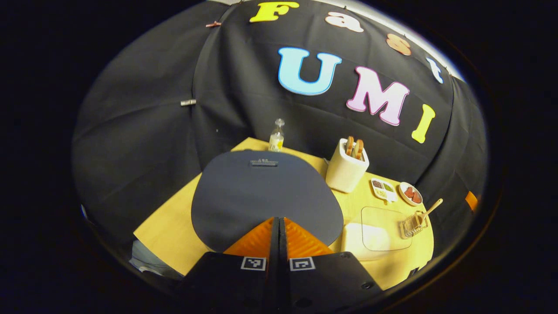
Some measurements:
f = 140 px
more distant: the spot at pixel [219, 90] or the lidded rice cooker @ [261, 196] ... The spot at pixel [219, 90]
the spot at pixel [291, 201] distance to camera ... 183 millimeters
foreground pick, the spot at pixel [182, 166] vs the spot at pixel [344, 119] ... The spot at pixel [344, 119]
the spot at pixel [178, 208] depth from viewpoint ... 310 millimeters
